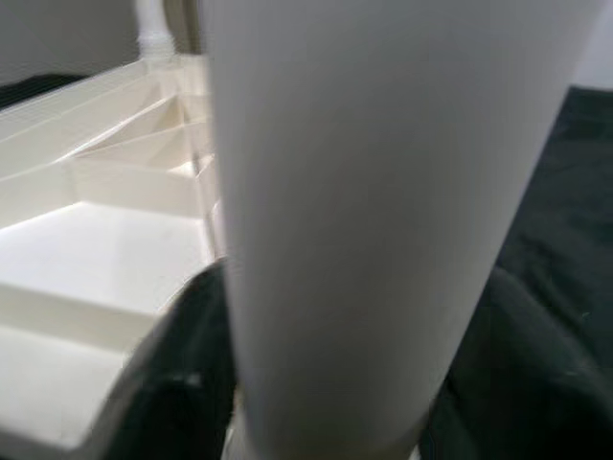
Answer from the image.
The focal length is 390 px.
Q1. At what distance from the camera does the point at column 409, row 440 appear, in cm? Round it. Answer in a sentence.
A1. It's 6 centimetres away.

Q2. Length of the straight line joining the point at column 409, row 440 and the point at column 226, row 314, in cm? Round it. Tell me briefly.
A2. Close to 4 centimetres.

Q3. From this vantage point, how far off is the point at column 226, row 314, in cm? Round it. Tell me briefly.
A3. Maybe 6 centimetres.

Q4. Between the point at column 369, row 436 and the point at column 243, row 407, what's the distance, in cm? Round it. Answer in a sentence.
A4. That's roughly 2 centimetres.

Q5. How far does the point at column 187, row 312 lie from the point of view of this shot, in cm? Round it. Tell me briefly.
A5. 6 centimetres or so.

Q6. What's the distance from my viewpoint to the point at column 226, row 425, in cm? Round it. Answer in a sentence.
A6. That's 6 centimetres.

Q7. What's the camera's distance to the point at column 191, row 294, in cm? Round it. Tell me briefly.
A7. 6 centimetres.

